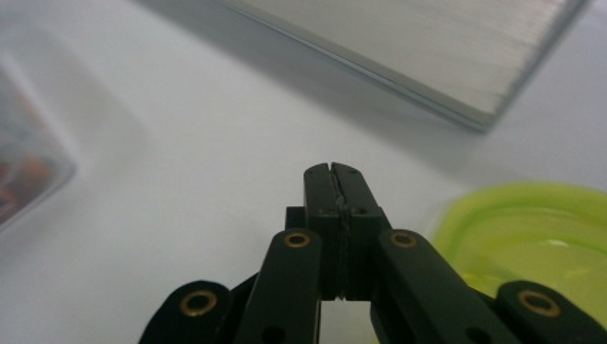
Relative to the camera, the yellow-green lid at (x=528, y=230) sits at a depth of 159 mm.
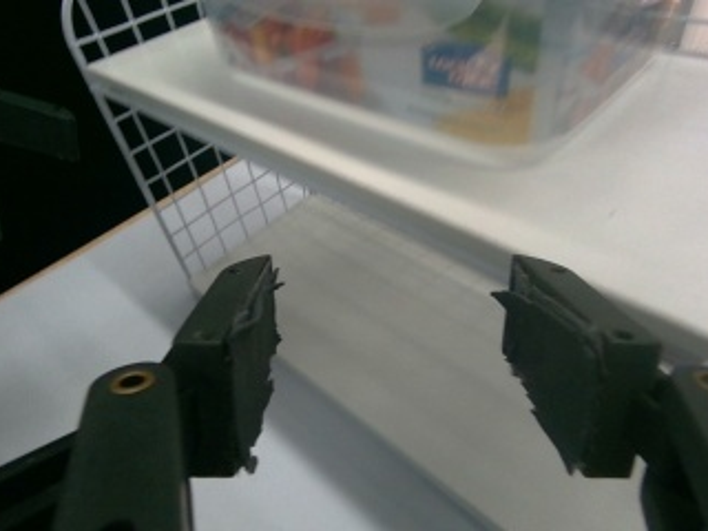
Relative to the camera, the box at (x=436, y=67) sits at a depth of 156 mm.
